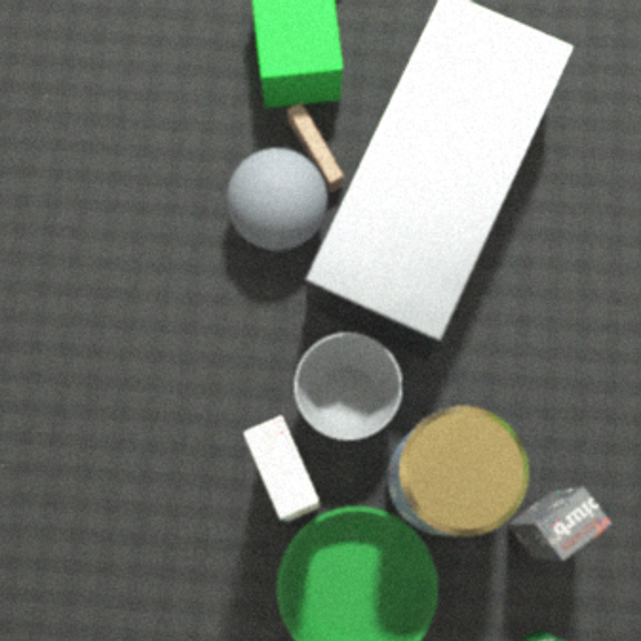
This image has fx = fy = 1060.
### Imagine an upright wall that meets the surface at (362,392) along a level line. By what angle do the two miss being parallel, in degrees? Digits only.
89

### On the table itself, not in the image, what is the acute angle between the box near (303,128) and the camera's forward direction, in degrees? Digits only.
29

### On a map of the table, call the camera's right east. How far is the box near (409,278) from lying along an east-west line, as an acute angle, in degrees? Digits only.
65

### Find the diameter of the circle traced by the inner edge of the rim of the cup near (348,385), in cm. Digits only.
7

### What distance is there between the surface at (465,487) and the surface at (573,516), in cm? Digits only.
7

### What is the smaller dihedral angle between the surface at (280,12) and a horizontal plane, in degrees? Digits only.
0

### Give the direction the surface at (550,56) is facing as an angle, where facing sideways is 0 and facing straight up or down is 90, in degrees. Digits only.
90

